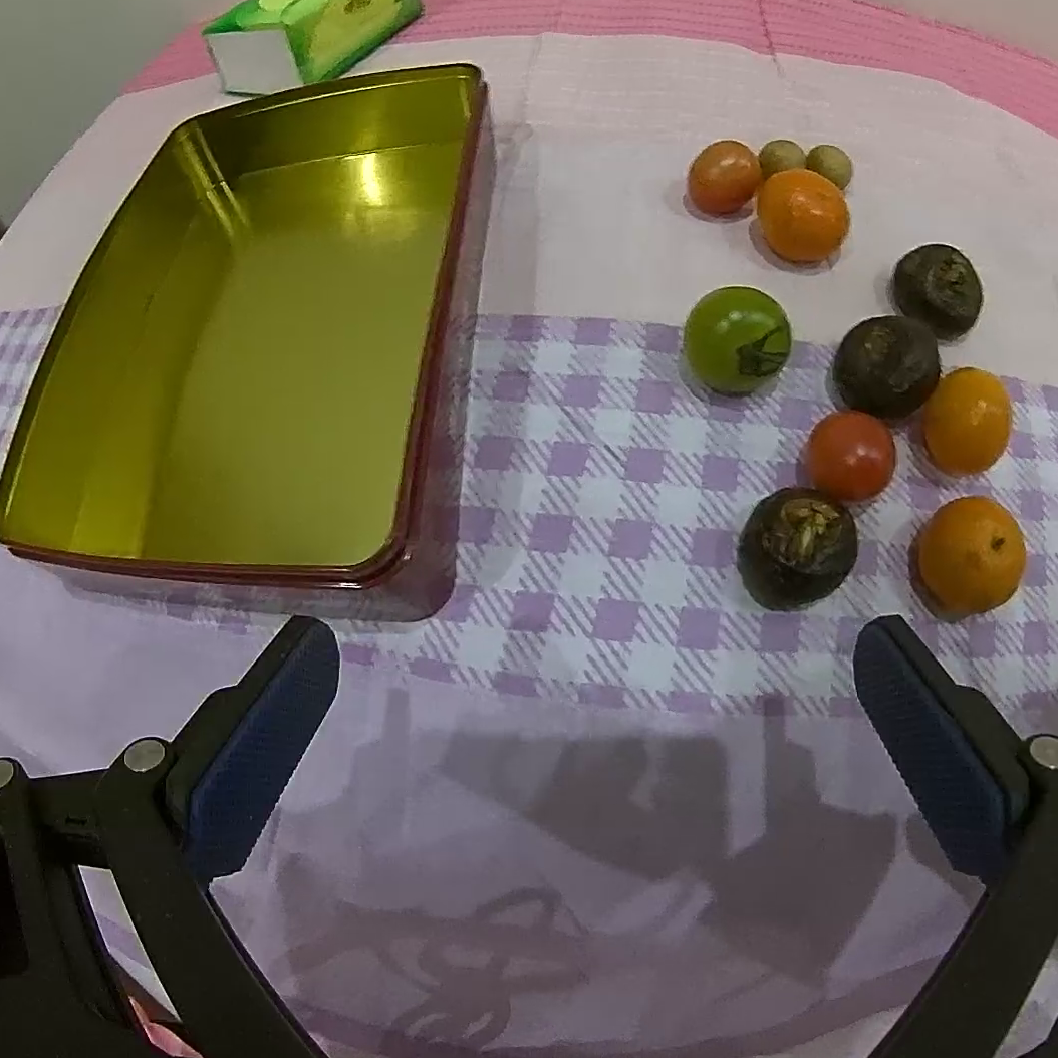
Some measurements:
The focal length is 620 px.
1. Would the red tomato at (848, 446) need a longer hook than the green tissue pack at (312, 25) to pull it in to the camera?
No.
2. Which direction, left or right, would you tug the red tomato at (848, 446) to get it nearer the middle of the image?
Left.
3. If the green tissue pack at (312, 25) were perfectly sharp in this shot, would any blur on the green tomato at (737, 328) come from it being in front of the focus or behind the focus?
In front of the focus.
4. To list the orange-red tomato at (726, 175) after the green tissue pack at (312, 25) when naming things across the image from one edge to the other, which edge, left or right, do you begin at?
Left.
5. Trimming the picture strip by strip from its top, does the red tomato at (848, 446) survive longer than the orange-red tomato at (726, 175)?
Yes.
6. If pixel rows were numbered from the bottom of the photo upward, which of the red tomato at (848, 446) or the green tissue pack at (312, 25) would sit on a lower-numbered row?
The red tomato.
